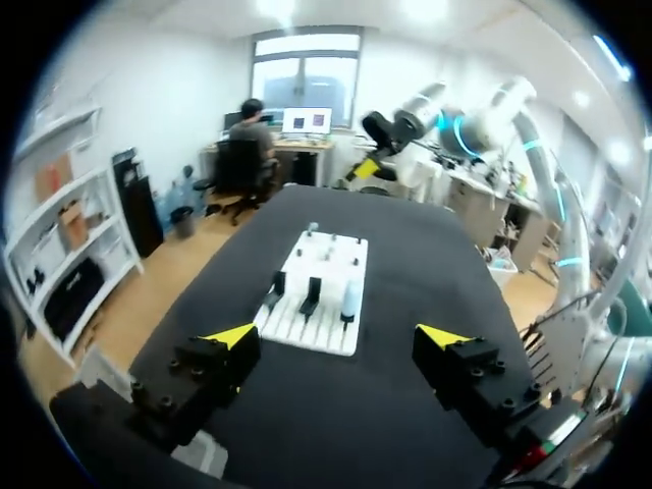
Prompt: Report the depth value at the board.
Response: Somewhere near 0.29 metres.

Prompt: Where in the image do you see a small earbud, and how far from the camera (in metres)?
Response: I can't answer that: there isn't a small earbud in the photo.

